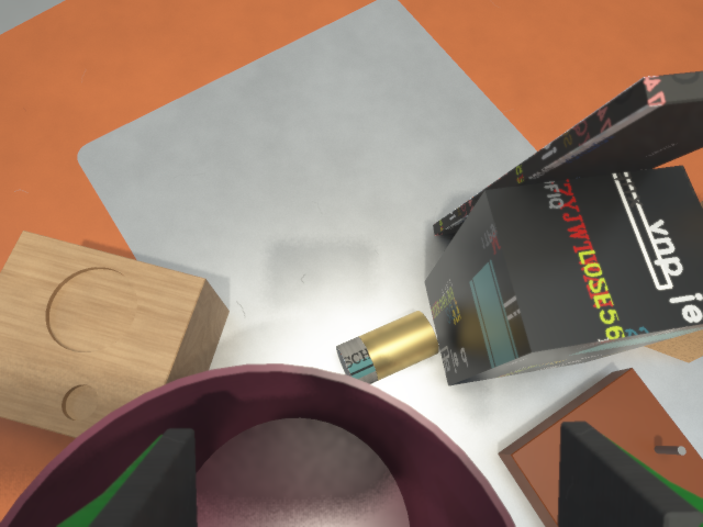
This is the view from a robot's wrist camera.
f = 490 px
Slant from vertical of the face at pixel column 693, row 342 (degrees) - 15°
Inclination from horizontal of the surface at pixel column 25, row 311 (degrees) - 0°
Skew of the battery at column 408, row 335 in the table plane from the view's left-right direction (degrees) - 24°
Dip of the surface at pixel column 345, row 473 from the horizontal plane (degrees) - 0°
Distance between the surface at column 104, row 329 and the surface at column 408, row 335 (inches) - 6 in
